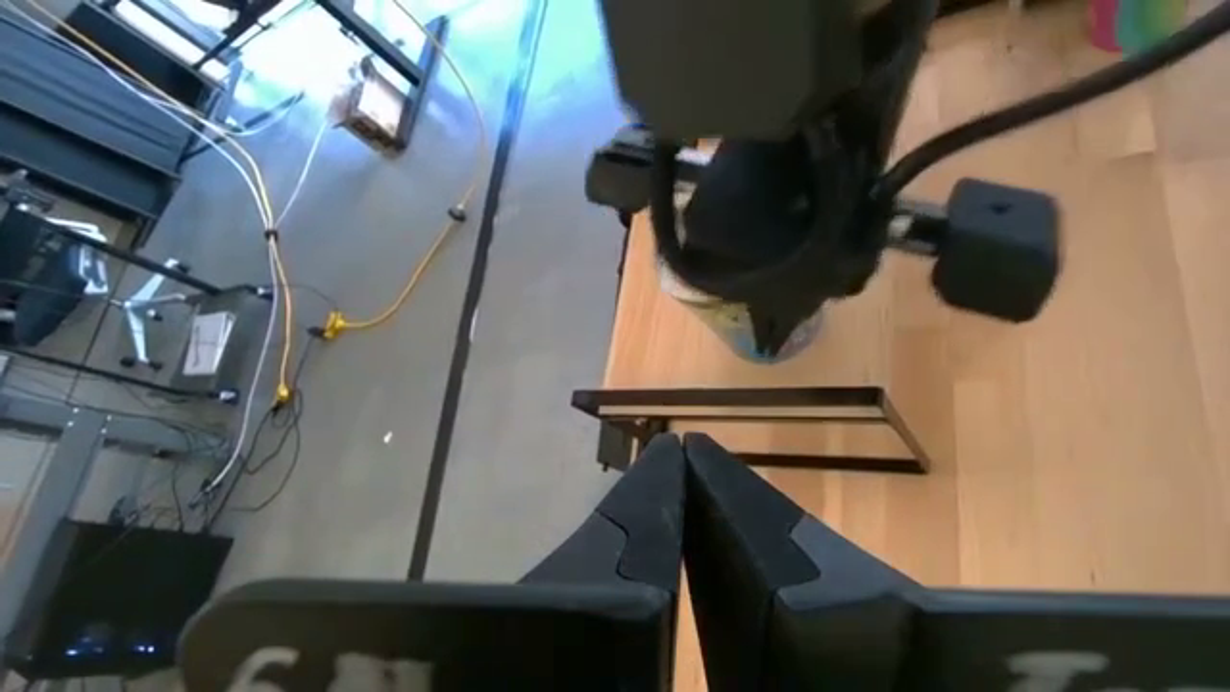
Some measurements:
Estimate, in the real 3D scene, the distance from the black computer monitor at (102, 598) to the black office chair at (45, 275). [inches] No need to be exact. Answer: roughly 69 inches
